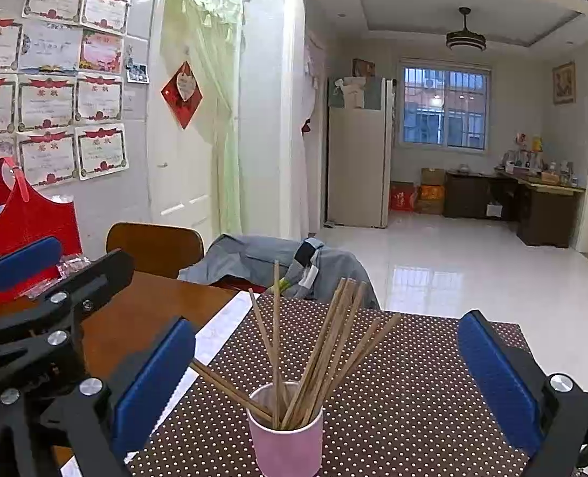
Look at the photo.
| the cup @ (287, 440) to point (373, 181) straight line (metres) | 3.31 |
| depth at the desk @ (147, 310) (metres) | 0.67 |
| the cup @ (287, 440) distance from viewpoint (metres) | 0.28 |
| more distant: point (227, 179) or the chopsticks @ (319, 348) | point (227, 179) |
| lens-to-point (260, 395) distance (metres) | 0.34 |
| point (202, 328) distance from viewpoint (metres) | 0.62 |
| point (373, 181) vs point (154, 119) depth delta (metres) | 1.85 |
